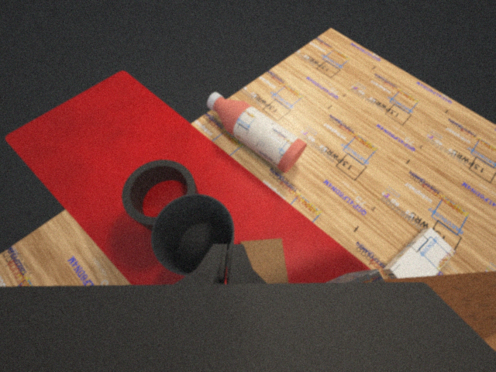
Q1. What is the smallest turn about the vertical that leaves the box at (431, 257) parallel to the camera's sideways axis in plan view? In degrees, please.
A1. 36

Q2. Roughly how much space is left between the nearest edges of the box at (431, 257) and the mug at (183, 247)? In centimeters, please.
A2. 22

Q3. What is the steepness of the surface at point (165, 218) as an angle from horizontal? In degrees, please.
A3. 90

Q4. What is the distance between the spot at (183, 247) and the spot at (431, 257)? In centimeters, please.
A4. 35

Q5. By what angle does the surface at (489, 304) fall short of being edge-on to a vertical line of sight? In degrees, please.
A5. 0

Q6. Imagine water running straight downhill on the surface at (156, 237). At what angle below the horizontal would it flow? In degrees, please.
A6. 89

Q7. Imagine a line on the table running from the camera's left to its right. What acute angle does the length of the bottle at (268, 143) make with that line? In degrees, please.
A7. 40

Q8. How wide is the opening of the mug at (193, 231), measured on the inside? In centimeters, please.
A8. 8

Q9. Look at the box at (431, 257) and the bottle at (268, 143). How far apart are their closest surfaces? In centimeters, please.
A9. 20

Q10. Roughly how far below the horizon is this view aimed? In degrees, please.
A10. 65

